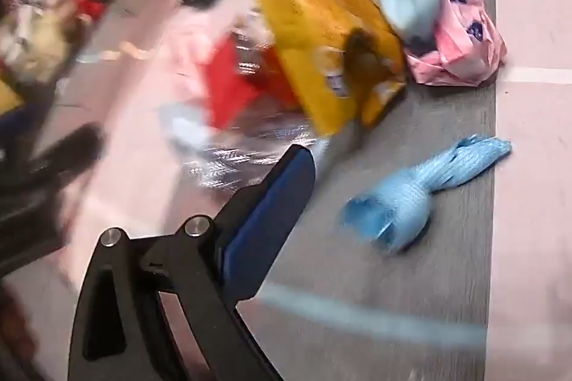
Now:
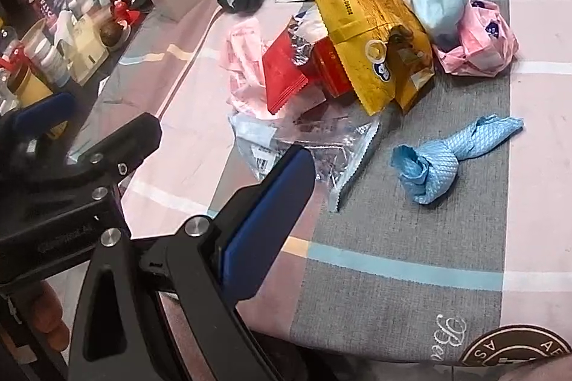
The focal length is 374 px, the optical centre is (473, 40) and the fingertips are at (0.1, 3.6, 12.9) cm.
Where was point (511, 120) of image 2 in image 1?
[497, 141]
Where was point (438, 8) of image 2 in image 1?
[409, 4]
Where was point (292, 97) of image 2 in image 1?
[239, 111]
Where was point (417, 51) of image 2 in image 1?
[383, 57]
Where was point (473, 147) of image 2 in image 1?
[451, 176]
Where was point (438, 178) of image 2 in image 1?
[407, 219]
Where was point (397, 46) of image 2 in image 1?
[358, 51]
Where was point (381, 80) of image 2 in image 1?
[336, 96]
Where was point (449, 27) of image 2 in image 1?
[423, 27]
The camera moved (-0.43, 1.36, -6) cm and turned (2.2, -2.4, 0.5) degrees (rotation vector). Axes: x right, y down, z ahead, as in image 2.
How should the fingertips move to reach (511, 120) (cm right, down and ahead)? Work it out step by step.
Match in image 1: (497, 141)
Lens distortion: small
With the camera's turn undone = (497, 141) rotated by (-2.2, 2.4, -0.5) degrees = (514, 157)
Shift in y = 157 − 120 = 37 px
Pixels from centre = 157 − 40 = 117 px
Depth = (focal length × move down − pixels from centre × move ahead) / shift = (374 × 1.36 − 117 × (-6)) / 37 = (508.64 − (-702)) / 37 = 1210.64 / 37 = 32.7 cm
Right of the camera ≈ 3.4 cm
Down from the camera ≈ 7.2 cm
Offset = (right, down, depth) − fingertips = (3.4, 7.2, 32.7) − (0.1, 3.6, 12.9) = (3.3, 3.6, 19.8) cm
Between the fingers? no
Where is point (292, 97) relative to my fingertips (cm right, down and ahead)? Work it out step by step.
Match in image 1: (239, 111)
Lens distortion: too large to triangulate
Depth by eye ≈ 28.5 cm
Right of the camera ≈ -15.3 cm
Down from the camera ≈ 4.8 cm
Offset = (right, down, depth) − fingertips = (-15.3, 4.8, 28.5) − (0.1, 3.6, 12.9) = (-15.4, 1.2, 15.6) cm
Between the fingers? no
